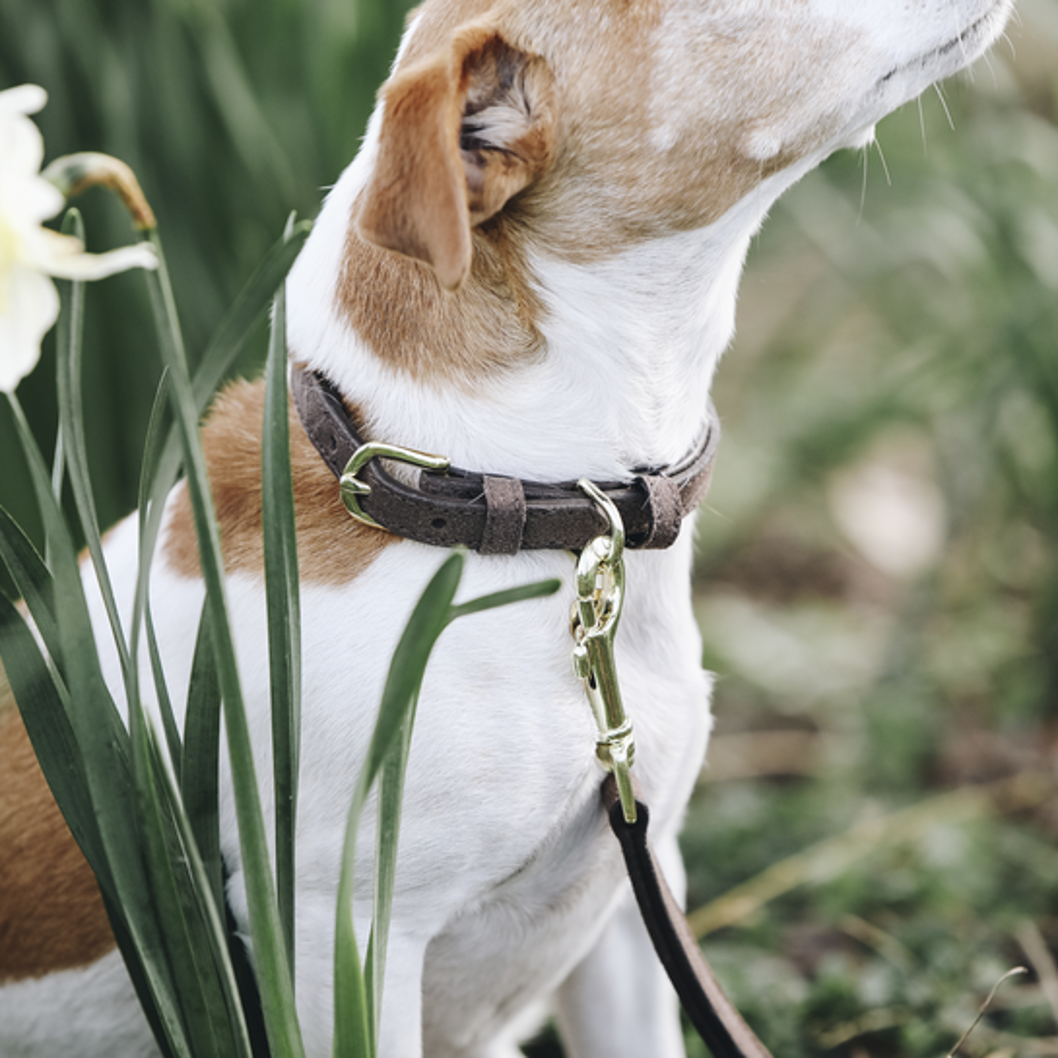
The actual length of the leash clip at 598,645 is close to 89 millimeters.
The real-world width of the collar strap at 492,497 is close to 19 millimeters.
